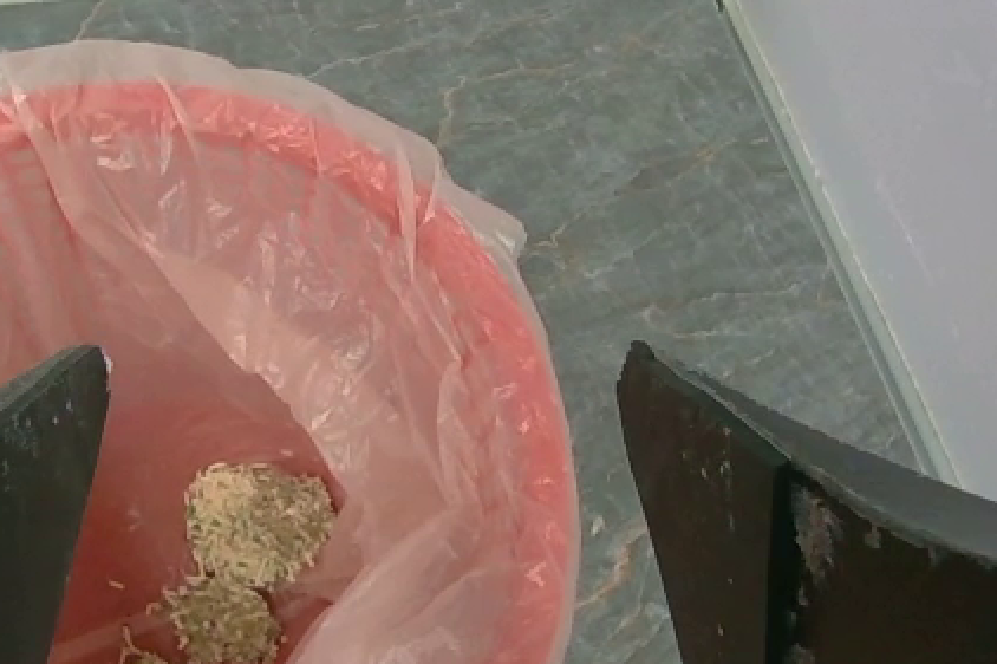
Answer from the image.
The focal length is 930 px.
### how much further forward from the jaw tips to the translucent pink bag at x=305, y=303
11.3 cm

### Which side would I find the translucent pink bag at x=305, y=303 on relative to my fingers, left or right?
Left

